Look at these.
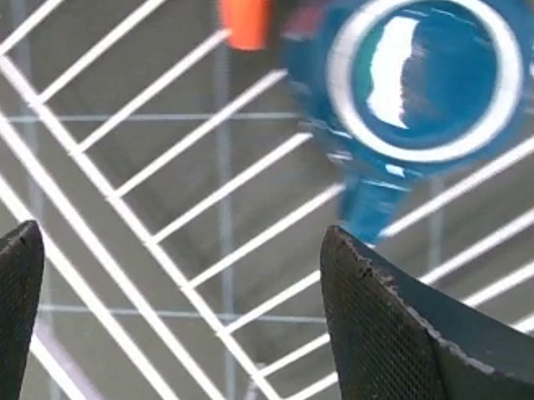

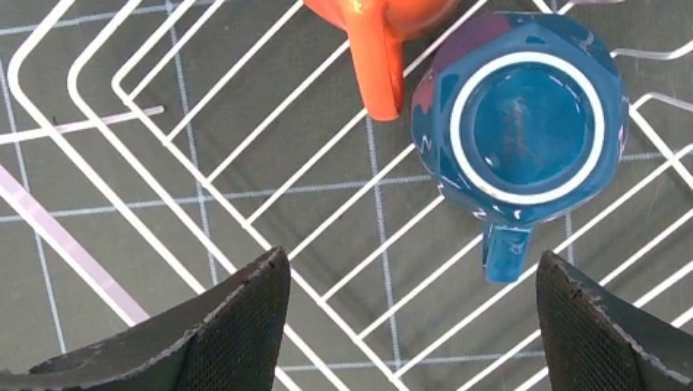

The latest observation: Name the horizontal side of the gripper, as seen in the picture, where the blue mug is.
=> right
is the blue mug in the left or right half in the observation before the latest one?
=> right
